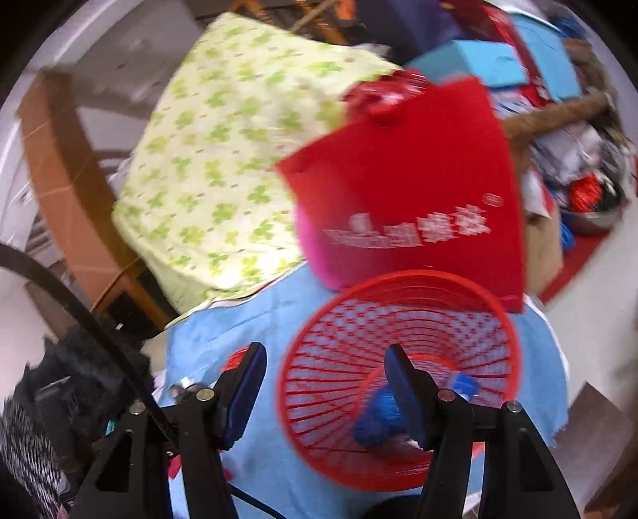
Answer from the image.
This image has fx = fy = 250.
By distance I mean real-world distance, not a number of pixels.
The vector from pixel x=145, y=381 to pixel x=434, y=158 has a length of one hundred twelve centimetres.
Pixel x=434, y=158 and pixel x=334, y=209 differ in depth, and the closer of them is pixel x=434, y=158.
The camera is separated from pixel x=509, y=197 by twenty centimetres.
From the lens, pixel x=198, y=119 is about eighty-seven centimetres away.
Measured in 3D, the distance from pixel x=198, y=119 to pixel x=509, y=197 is one hundred twenty-five centimetres.
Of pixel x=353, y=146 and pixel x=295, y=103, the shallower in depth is pixel x=353, y=146.
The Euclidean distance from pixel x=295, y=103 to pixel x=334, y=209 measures fifty-two centimetres.
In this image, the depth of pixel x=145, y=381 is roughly seventy-three centimetres.
